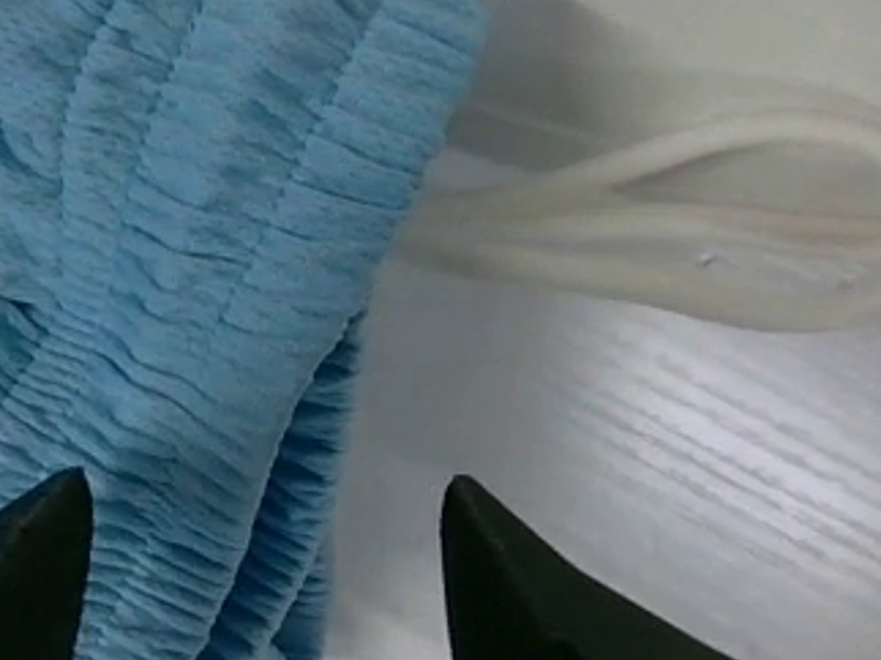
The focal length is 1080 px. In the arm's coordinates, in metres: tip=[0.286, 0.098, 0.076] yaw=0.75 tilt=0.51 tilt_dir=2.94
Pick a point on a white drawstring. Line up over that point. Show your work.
White drawstring: pixel (514, 230)
Where the gripper would land: (264, 492)
Error right in the image ≈ 0.023 m
Error up in the image ≈ 0.021 m
Image right, in the arm's axes = (cos(yaw), sin(yaw)) = (cos(0.75), sin(0.75)) = (0.732, 0.682)
Image up, in the arm's axes = (-sin(yaw), cos(yaw)) = (-0.682, 0.732)
Move = error right × image right + error up × image up = 0.023 × (0.732, 0.682) + 0.021 × (-0.682, 0.732) = (0.003, 0.031) m
New position = tip + move = (0.286, 0.098) + (0.003, 0.031) = (0.289, 0.129) m
Distance to move = √(0.003² + 0.031²) = 0.031 m
Lined up before the move (within 0.02 m)? 0.031 ≥ 0.02, so no
